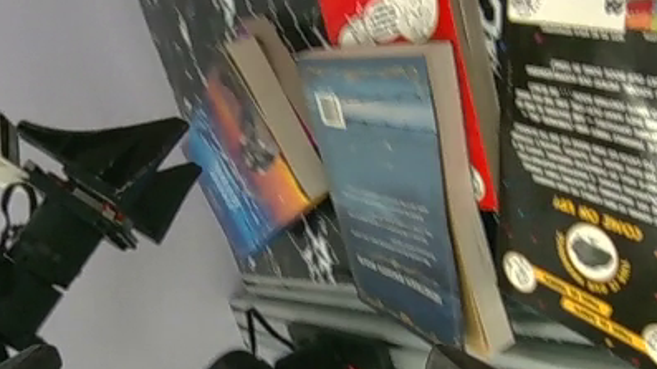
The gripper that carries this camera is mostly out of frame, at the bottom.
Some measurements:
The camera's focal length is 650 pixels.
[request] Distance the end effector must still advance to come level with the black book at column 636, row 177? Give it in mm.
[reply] 136 mm
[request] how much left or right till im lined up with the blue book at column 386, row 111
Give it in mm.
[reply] right by 88 mm
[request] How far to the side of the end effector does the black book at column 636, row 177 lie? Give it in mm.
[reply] right by 177 mm
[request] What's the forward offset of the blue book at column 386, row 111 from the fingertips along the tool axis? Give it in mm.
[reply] 252 mm
